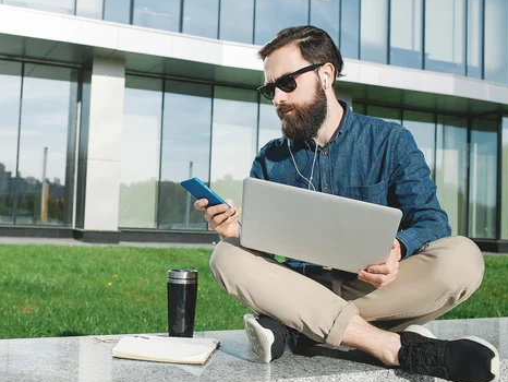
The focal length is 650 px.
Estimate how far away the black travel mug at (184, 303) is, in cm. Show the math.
Edges: (182, 269), (182, 337)
Real span ≈ 34.8 cm
Apparent span = 337 − 269 = 68 px
Depth = focal length × real span ÷ apparent span = 650 × 34.8 ÷ 68 = 332.6 cm
